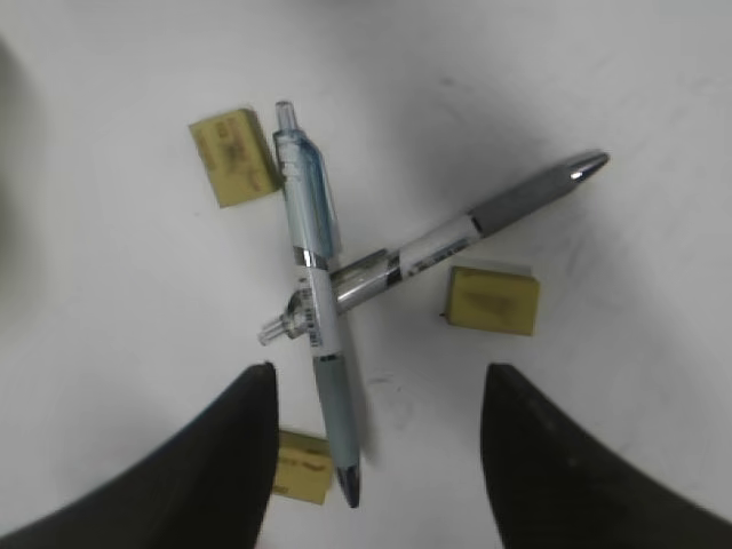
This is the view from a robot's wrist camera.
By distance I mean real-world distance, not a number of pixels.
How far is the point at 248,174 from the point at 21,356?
The 3D distance between the point at 248,174 and the point at 21,356 comes to 12.2 centimeters.
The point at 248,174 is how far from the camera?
From where the picture was taken, the point at 248,174 is about 20.3 centimeters away.
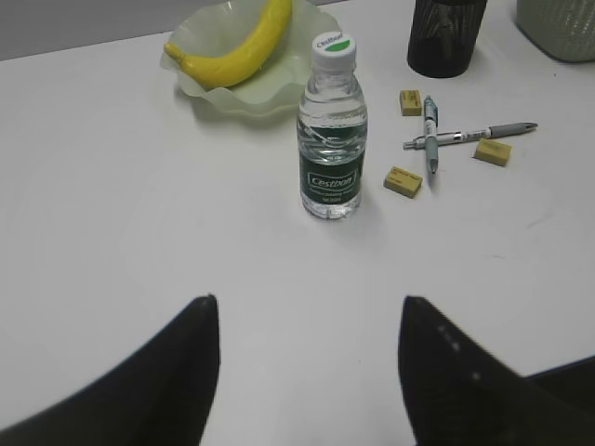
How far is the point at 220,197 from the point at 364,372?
The 3D distance between the point at 220,197 and the point at 364,372 comes to 21.8 centimeters.
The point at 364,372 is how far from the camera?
From where the picture was taken, the point at 364,372 is about 34.5 centimeters away.
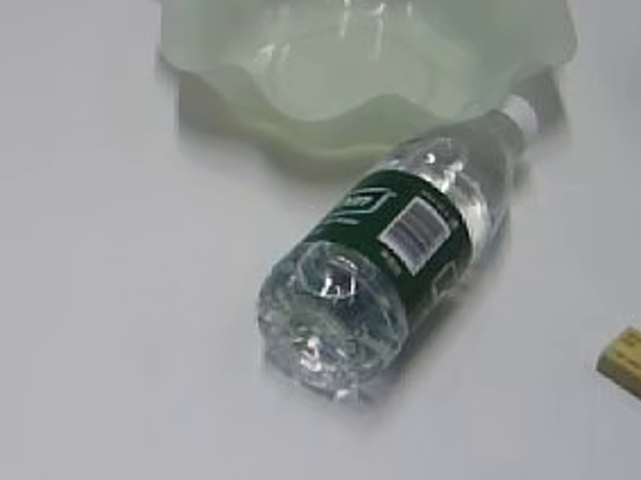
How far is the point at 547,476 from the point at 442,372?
The 3D distance between the point at 547,476 and the point at 442,372 comes to 6.1 centimeters.
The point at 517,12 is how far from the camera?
From where the picture was taken, the point at 517,12 is about 60.0 centimeters away.
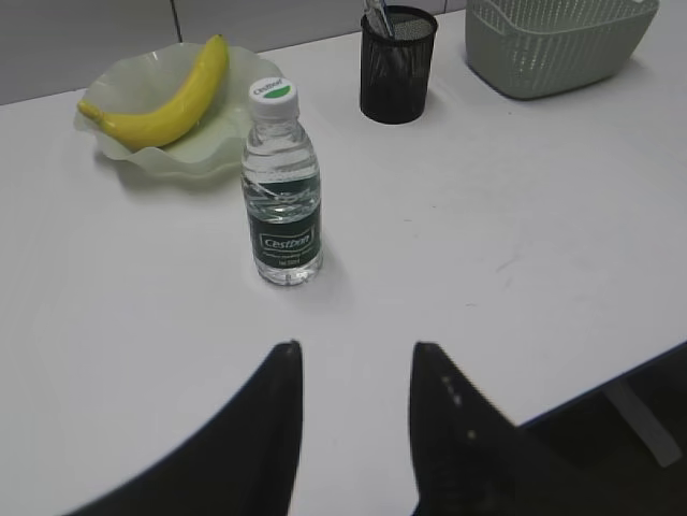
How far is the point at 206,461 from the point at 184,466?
The 3D distance between the point at 206,461 and the point at 184,466 comes to 0.3 centimeters.
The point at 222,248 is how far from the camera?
From where the picture was taken, the point at 222,248 is about 47.1 centimeters away.
